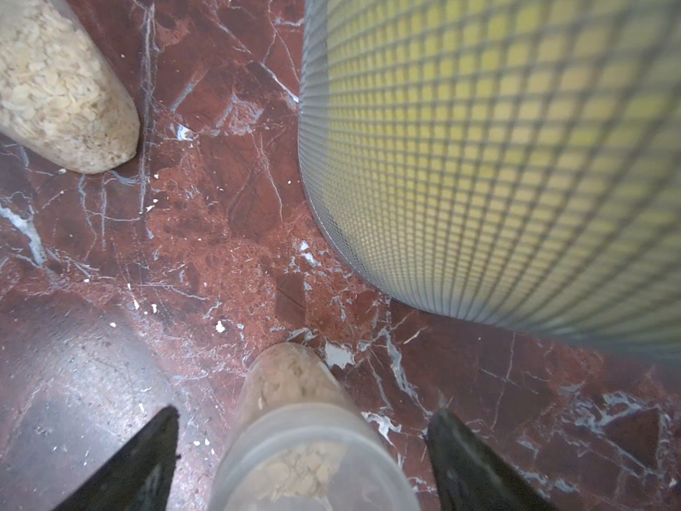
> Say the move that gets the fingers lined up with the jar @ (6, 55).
That's 5.3 in to the left and 4.1 in up.
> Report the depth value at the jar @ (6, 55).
Roughly 5.1 in from the viewpoint.
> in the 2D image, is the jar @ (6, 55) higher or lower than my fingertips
In the 2D image, the jar @ (6, 55) appears higher than the fingertips.
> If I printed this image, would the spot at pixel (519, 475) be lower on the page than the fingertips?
Yes.
